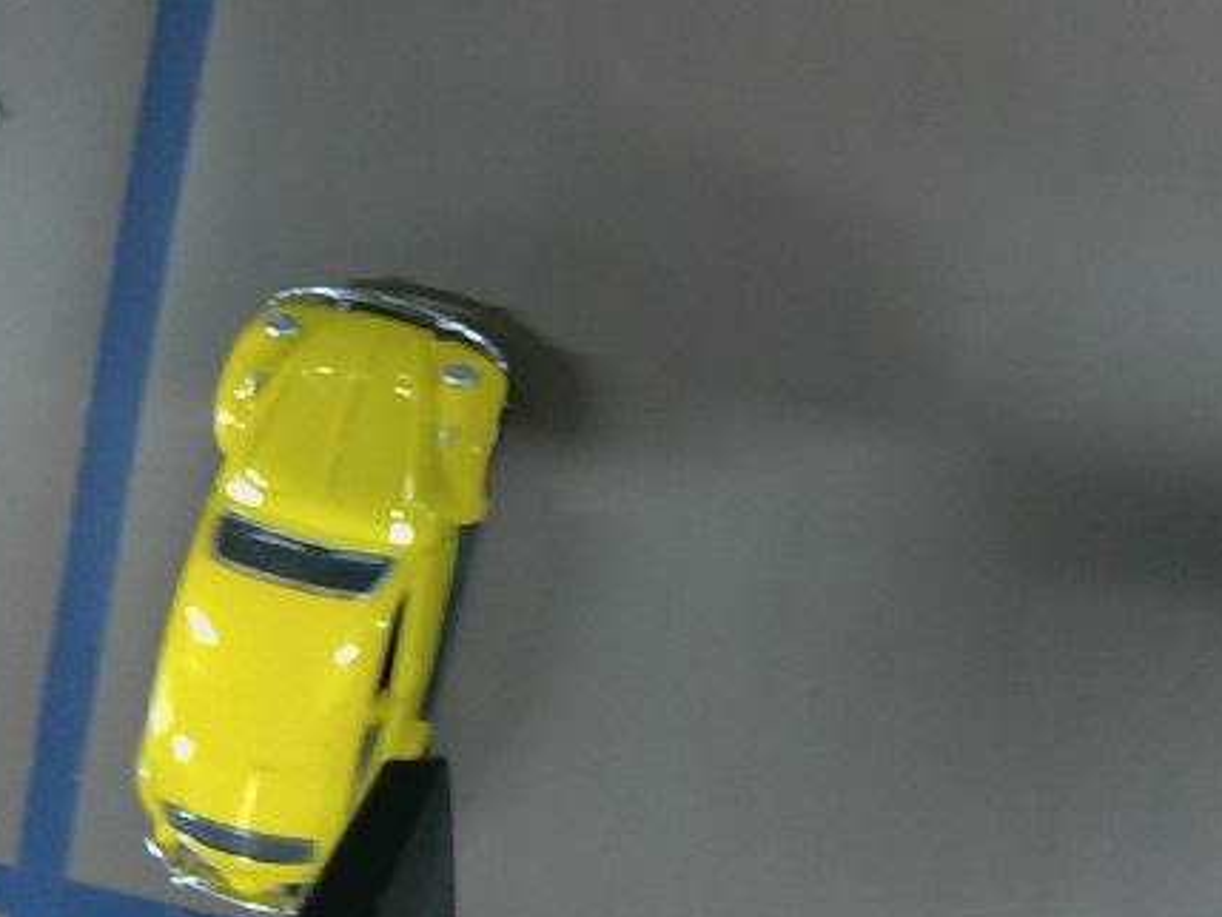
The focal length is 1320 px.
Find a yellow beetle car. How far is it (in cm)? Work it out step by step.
Location: (366, 394)
Edge pixels: (251, 907), (387, 286)
Span in the image = √((387 − 251)² + (907 − 286)²) = 636 px
Physical span ≈ 11.0 cm
Distance from the camera = focal length × physical span ÷ span in the image = 1320 × 11.0 ÷ 636 = 22.8 cm
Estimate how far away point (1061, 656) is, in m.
0.249
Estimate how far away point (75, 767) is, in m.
0.251
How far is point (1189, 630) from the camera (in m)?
0.248
